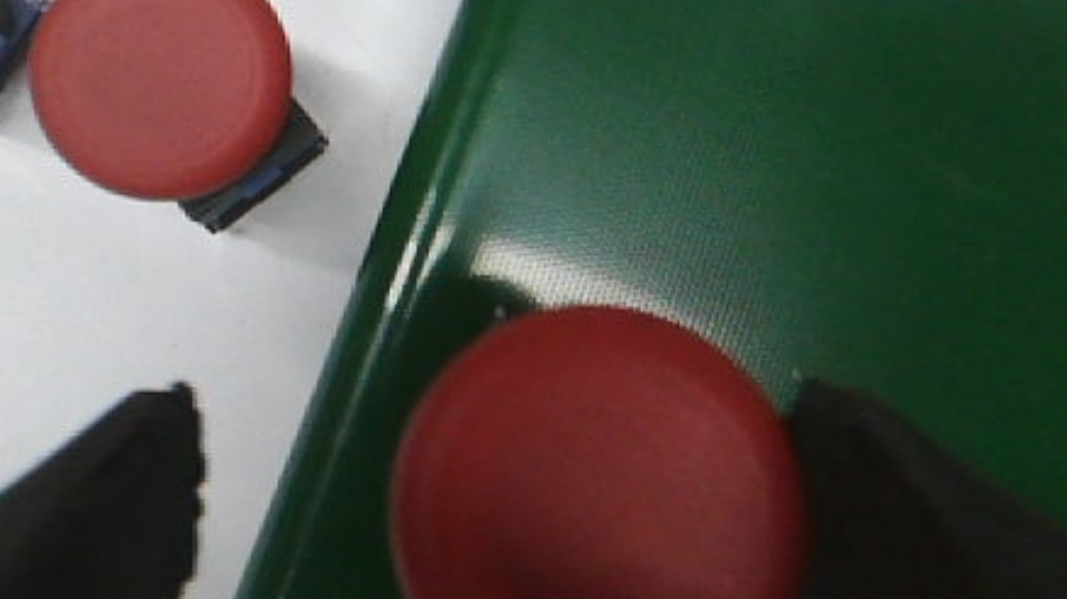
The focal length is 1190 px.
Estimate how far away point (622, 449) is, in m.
0.105
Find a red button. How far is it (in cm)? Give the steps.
Position in the image: (600, 519)
Endpoints: (388, 523), (805, 523)
Apparent size = 805 - 388 = 417 px
True size ≈ 3.7 cm
Distance = focal length · true size / apparent size = 1190 · 3.7 / 417 = 10.6 cm
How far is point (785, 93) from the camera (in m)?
0.191
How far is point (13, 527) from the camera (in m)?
0.088
